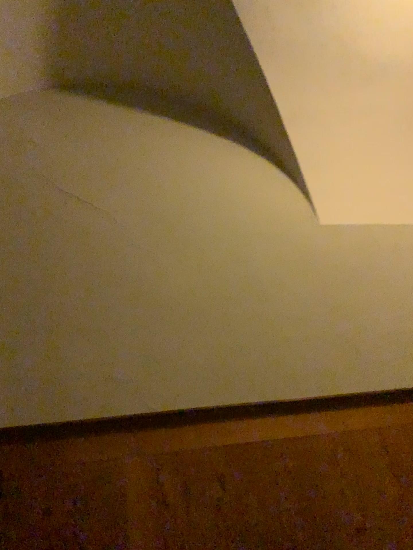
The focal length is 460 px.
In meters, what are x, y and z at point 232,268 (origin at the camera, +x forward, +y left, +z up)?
(2.66, -0.15, 0.00)

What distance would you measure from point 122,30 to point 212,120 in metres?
0.83

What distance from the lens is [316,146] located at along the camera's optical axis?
313 centimetres

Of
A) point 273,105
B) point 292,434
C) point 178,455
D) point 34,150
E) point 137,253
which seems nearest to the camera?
point 178,455

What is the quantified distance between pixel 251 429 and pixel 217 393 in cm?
24

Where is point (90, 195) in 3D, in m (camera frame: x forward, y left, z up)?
(2.75, 0.69, 0.44)

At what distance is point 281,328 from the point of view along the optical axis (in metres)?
2.51

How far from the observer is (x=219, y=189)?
297 centimetres

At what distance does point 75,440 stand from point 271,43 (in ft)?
8.41

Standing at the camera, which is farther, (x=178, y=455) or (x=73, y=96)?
(x=73, y=96)

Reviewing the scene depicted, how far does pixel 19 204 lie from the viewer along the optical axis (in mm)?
2627

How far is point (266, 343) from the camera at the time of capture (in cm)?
245

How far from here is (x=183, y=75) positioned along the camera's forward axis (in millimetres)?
3193

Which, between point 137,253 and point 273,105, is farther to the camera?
point 273,105

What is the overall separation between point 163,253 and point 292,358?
92 centimetres

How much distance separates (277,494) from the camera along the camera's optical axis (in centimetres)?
204

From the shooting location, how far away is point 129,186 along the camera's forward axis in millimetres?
2840

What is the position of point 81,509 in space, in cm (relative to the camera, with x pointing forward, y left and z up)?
(187, 50, -97)

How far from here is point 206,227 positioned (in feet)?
9.14

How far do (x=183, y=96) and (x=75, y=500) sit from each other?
8.61 feet

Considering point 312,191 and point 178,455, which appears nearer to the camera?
point 178,455

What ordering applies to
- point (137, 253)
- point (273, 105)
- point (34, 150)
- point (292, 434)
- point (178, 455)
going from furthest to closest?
point (273, 105) → point (34, 150) → point (137, 253) → point (292, 434) → point (178, 455)

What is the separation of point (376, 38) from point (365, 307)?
1808 millimetres
